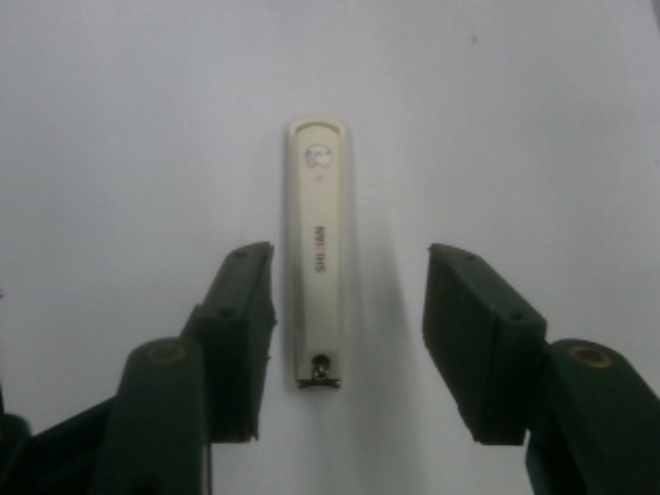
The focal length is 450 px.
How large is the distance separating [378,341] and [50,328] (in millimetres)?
87

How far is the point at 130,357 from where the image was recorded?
0.209ft

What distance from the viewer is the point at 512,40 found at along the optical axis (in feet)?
0.44

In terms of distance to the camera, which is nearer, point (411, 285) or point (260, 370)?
point (260, 370)

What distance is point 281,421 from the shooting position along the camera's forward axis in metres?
0.12

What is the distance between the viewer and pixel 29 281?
0.11 metres

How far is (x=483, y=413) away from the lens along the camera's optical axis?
0.07m

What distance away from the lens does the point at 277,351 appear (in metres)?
0.12

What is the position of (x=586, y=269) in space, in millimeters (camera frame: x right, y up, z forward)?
(73, -6, 131)

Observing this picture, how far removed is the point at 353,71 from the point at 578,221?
0.256 feet

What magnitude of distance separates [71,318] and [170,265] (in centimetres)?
2.9

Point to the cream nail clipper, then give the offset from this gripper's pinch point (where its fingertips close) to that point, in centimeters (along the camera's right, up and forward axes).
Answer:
[318,252], offset (-0.6, 0.5, -0.2)

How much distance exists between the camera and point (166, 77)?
0.403ft

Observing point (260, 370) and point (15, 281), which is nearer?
point (260, 370)

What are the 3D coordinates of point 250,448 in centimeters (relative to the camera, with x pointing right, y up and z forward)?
(-2.1, -5.3, 11.6)

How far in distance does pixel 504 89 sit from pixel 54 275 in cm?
13.6

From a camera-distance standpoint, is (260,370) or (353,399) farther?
(353,399)

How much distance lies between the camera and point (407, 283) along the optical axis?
12.5 centimetres
